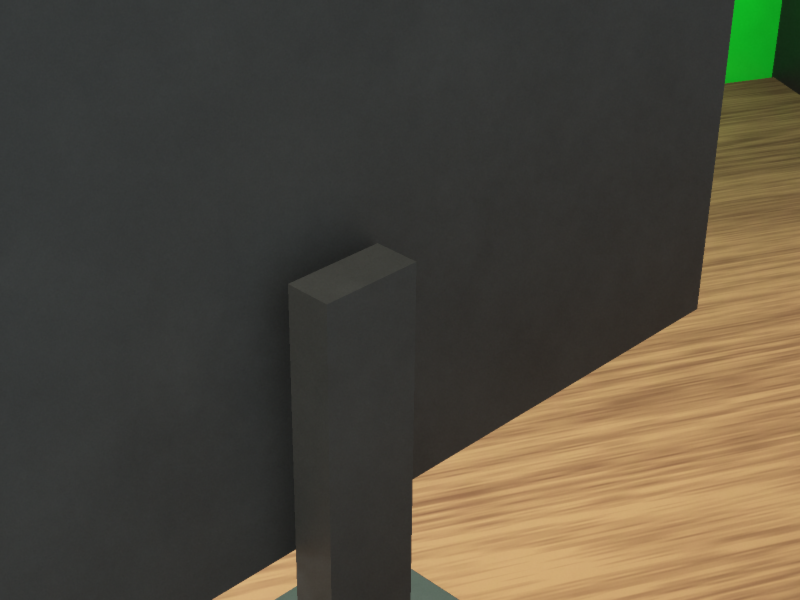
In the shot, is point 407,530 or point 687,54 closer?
point 407,530

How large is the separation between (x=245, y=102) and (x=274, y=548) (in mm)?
232

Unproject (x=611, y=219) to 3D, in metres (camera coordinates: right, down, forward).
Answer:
(0.116, -0.044, 0.855)

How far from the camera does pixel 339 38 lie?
2.137ft

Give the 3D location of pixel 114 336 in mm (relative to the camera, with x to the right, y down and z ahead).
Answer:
(-114, 15, 621)

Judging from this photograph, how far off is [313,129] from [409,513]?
21.3 cm

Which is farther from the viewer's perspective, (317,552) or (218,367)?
(317,552)

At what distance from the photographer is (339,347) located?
68.3cm

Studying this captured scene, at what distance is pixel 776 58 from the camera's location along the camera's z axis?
1.64m

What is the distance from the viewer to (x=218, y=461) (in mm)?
694

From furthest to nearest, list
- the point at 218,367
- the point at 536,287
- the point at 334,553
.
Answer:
1. the point at 536,287
2. the point at 334,553
3. the point at 218,367

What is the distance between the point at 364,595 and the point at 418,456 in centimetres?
7.9

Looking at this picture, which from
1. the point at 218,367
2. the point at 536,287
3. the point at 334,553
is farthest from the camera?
the point at 536,287

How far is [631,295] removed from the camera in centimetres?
90.1

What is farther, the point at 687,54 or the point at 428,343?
the point at 687,54

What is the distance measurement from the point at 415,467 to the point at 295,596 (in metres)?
0.15

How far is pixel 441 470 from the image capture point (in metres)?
1.03

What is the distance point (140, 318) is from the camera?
62.8 centimetres

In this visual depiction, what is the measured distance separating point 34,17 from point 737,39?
1.19 metres

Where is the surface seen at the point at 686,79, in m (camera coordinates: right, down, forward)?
(0.158, -0.122, 0.859)

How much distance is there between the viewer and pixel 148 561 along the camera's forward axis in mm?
684

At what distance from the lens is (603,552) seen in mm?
963

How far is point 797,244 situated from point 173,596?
777 mm
